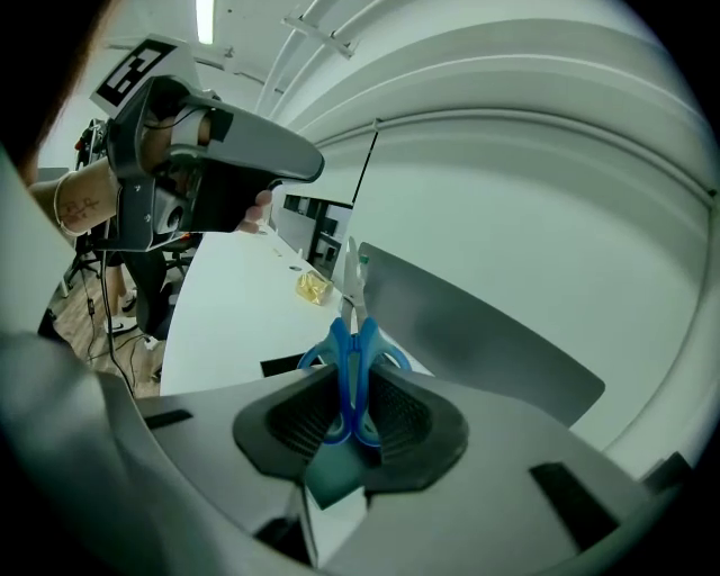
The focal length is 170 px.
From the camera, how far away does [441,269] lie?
27.08 inches

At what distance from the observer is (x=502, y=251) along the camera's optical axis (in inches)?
19.91

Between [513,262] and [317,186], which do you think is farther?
[317,186]

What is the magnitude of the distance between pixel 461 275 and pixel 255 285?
0.81 m

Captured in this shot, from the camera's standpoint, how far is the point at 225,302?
1.461 ft

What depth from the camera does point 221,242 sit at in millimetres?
851

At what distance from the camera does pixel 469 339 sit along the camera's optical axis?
364mm

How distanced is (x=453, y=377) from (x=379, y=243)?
0.76m

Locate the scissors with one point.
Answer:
[351,372]

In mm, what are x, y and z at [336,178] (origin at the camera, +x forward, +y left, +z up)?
(1280, 186, 900)

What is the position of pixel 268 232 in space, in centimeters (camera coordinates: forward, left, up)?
(143.0, 84.2, 49.5)

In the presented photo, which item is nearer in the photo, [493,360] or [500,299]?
[493,360]

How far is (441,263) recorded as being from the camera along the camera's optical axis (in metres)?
0.69

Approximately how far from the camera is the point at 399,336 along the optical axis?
52.5 cm

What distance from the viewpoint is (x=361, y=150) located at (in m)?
1.06

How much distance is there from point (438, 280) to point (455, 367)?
23.6cm

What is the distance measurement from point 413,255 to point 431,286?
1.274 ft
